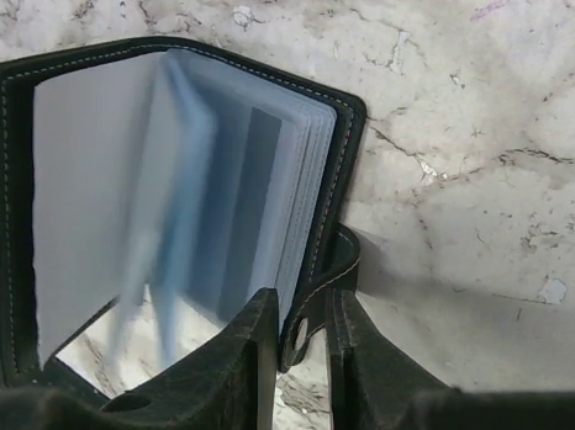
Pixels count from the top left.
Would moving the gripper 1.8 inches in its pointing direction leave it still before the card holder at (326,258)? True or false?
false
